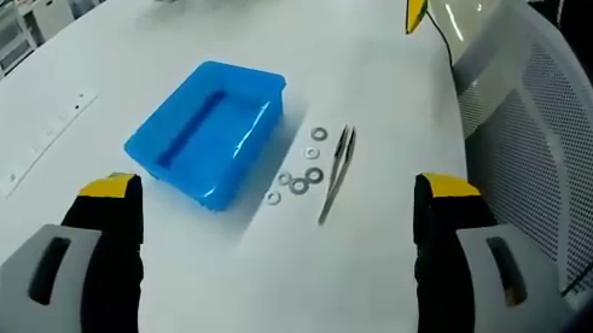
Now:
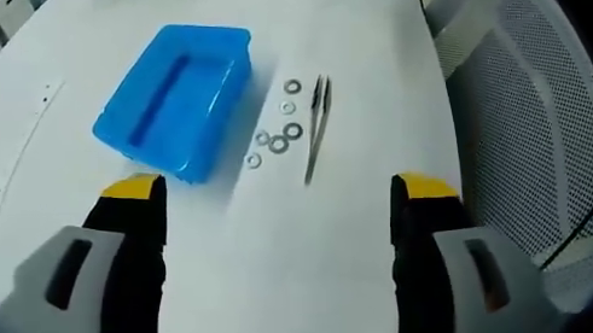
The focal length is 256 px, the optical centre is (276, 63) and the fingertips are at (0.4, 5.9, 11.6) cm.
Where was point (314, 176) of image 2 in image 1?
[328, 217]
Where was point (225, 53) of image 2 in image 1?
[260, 95]
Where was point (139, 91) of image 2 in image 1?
[174, 118]
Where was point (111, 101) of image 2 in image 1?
[146, 124]
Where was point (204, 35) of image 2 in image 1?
[242, 75]
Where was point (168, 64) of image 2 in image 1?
[204, 97]
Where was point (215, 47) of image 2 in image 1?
[251, 88]
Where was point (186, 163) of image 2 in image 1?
[211, 191]
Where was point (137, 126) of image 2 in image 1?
[167, 149]
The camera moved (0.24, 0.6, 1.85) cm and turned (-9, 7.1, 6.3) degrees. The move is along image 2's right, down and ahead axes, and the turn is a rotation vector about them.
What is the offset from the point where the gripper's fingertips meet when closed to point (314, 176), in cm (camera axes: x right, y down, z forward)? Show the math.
Same point in image 1: (328, 217)
Lens distortion: too large to triangulate
Estimated depth: about 20.9 cm
Right of the camera: about 3.3 cm
Down from the camera: about 10.0 cm
Offset = (right, down, depth) - fingertips = (3.3, 10.0, 20.9) - (0.4, 5.9, 11.6) = (2.9, 4.1, 9.3) cm
If I closed now, would that point be between the fingertips? no
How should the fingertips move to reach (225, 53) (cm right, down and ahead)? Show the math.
Same point in image 1: (260, 95)
Lens distortion: small
Corrected for the turn = (260, 95) rotated by (9, -7.1, -6.3) degrees = (229, 58)
Disparity in y = 58 - 53 = 5 px, too small to triangulate
Estimated depth: about 30.1 cm
Right of the camera = (x - centre x) * depth / focal length = (225 - 276) * 30.1 / 256 = -6.0 cm
Down from the camera = (y - centre y) * depth / focal length = (53 - 63) * 30.1 / 256 = -1.2 cm
Offset = (right, down, depth) - fingertips = (-6.0, -1.2, 30.1) - (0.4, 5.9, 11.6) = (-6.4, -7.1, 18.5) cm
If I closed now, would that point be between the fingertips? no
